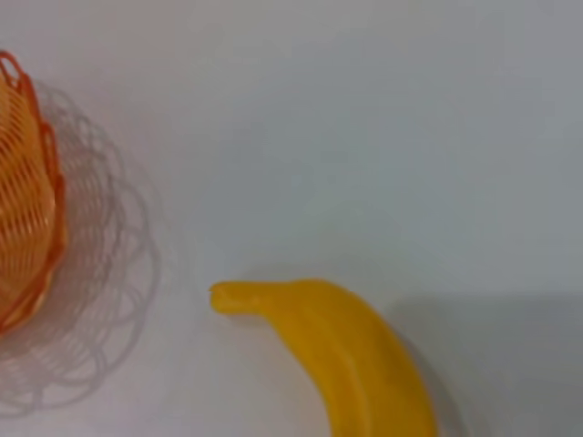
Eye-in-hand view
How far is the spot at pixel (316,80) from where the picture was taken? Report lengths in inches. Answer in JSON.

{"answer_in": 12}

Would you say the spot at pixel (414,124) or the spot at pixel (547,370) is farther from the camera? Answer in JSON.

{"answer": "spot at pixel (414,124)"}

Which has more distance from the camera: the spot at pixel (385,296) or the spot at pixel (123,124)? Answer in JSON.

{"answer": "spot at pixel (123,124)"}

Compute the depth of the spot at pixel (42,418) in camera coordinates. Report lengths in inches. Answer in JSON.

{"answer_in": 9}

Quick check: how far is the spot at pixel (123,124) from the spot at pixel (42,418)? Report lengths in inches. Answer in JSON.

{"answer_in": 6}

